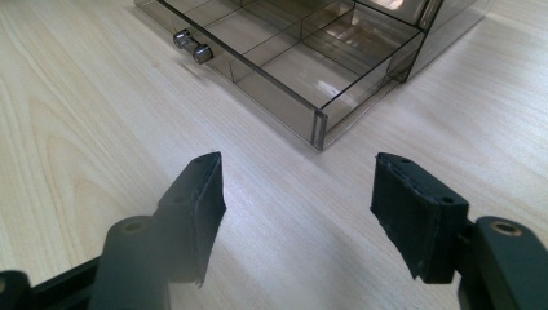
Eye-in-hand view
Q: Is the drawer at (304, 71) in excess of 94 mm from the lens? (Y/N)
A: Y.
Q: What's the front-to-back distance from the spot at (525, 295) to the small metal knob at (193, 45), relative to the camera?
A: 143 mm more distance.
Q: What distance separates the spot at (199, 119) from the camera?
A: Depth: 169 mm.
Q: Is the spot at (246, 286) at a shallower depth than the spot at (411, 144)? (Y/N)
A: Y.
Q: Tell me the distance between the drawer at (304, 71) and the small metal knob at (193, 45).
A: That's roughly 77 mm.
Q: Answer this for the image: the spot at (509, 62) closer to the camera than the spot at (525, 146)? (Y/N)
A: N.
